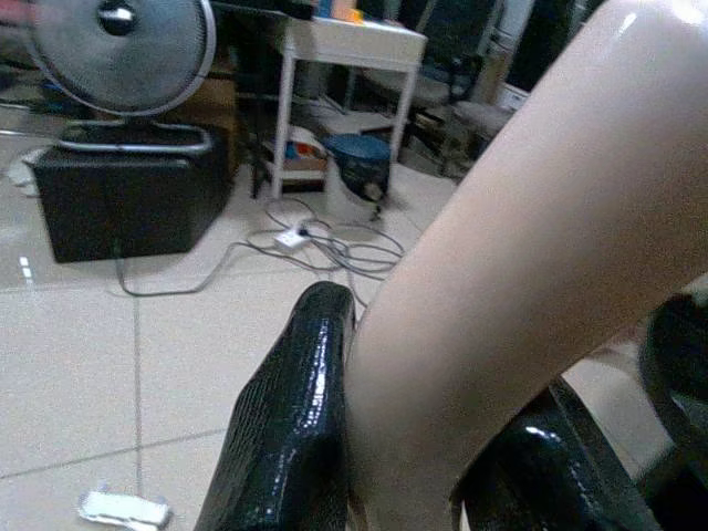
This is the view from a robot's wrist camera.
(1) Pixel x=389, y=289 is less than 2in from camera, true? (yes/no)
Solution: No
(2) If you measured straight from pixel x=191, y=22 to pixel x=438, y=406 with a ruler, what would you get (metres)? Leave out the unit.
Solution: 1.252
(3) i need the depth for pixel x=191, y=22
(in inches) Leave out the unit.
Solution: 42.6
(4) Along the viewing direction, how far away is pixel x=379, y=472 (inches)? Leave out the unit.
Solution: 2.5
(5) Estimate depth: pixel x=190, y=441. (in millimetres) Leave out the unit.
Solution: 868
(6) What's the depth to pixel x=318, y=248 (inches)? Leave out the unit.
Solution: 56.3
